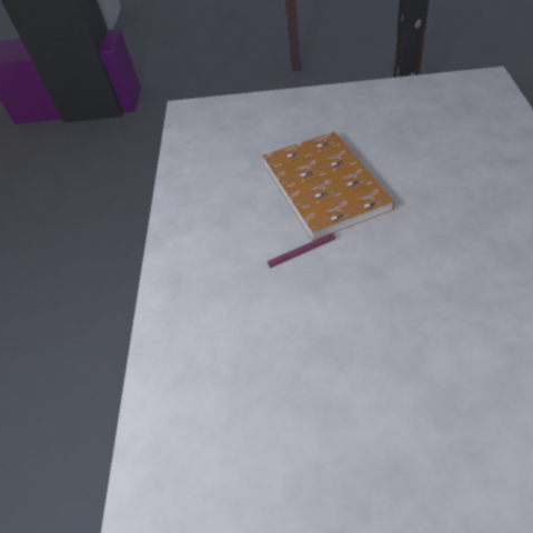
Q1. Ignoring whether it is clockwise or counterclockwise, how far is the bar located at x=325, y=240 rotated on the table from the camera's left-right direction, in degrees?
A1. 25 degrees

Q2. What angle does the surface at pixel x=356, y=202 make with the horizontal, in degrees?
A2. 0 degrees

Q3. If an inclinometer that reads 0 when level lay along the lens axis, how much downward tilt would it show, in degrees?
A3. 50 degrees

